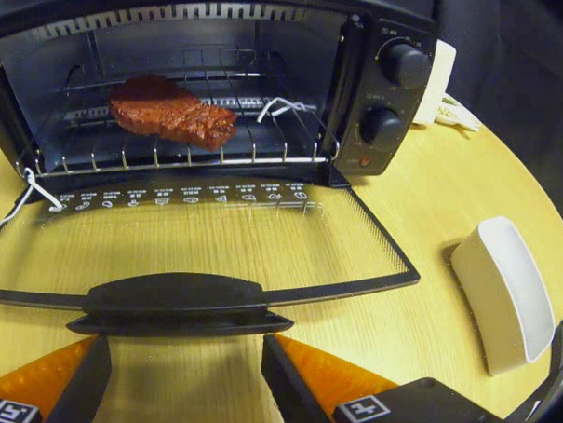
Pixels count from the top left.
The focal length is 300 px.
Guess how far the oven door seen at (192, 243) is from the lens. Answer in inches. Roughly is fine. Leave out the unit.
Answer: 8
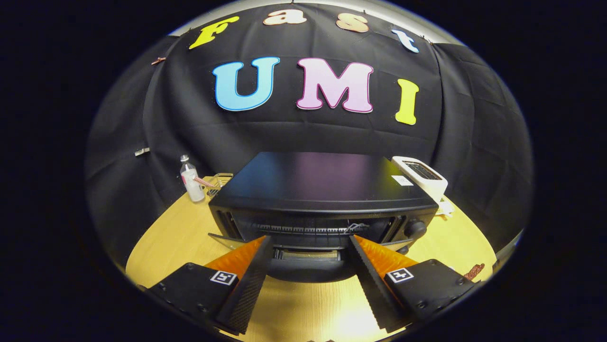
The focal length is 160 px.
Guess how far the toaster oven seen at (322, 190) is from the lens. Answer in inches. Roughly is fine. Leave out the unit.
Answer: 8
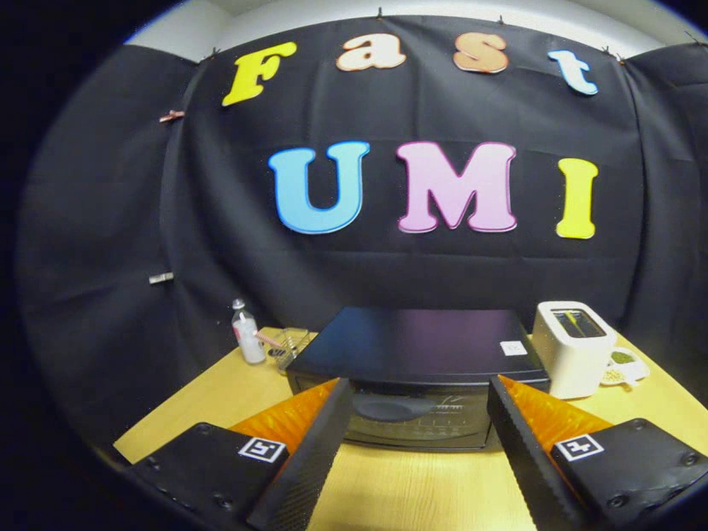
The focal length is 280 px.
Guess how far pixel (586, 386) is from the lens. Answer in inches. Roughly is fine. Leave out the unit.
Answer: 12
